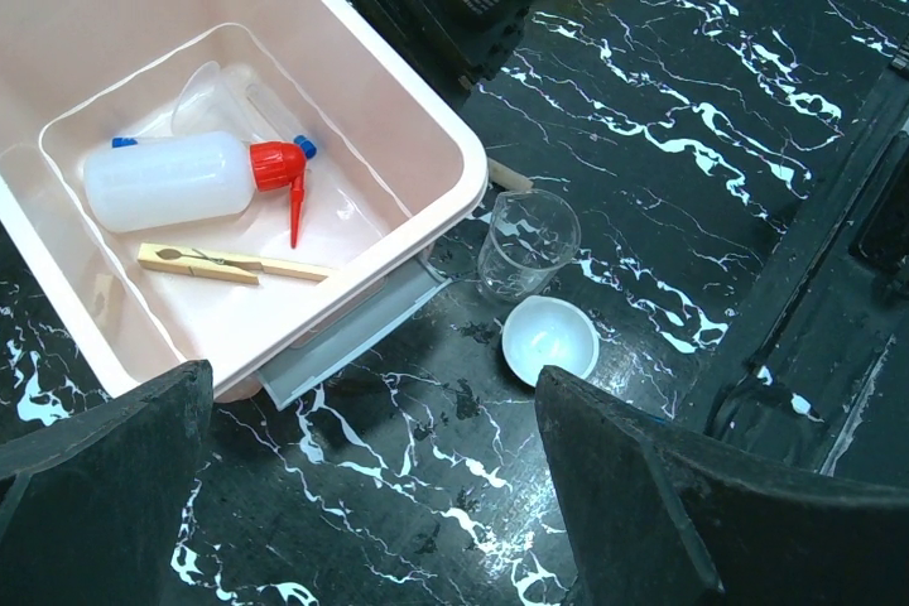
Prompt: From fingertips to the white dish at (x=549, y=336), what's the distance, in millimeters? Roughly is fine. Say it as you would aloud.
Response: two hundred fifty-eight millimetres

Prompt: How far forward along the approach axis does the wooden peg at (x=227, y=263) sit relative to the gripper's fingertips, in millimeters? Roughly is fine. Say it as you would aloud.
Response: one hundred ninety-eight millimetres

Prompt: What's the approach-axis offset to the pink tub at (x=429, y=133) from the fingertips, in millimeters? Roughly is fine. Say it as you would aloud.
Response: one hundred seventy-four millimetres

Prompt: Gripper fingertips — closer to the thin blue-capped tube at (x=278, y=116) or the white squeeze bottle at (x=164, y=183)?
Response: the white squeeze bottle

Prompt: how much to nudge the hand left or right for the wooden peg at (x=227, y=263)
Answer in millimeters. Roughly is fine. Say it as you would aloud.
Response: left by one hundred nine millimetres

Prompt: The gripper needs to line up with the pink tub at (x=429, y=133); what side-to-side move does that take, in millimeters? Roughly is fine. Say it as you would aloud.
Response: right by twenty-nine millimetres

